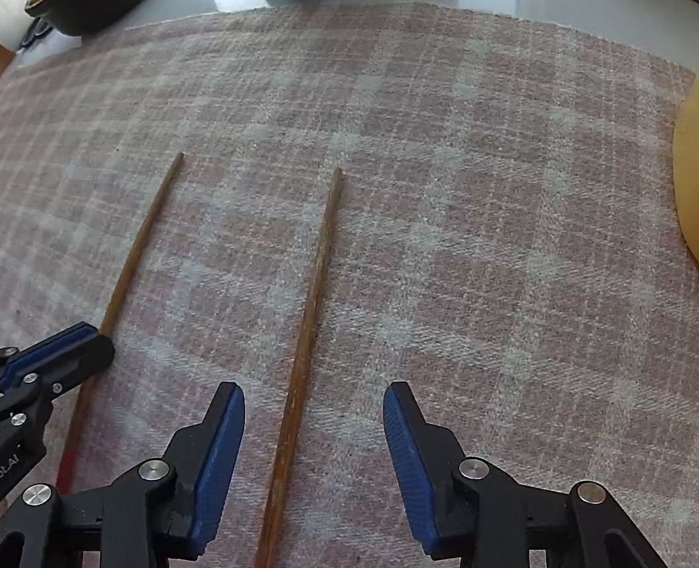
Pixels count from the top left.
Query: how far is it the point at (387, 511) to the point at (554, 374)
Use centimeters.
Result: 7.8 centimetres
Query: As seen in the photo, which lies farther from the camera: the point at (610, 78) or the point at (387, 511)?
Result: the point at (610, 78)
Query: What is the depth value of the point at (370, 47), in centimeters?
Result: 19.3 centimetres
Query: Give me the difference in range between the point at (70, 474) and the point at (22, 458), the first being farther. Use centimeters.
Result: 6.5 centimetres
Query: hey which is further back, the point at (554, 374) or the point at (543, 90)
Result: the point at (543, 90)
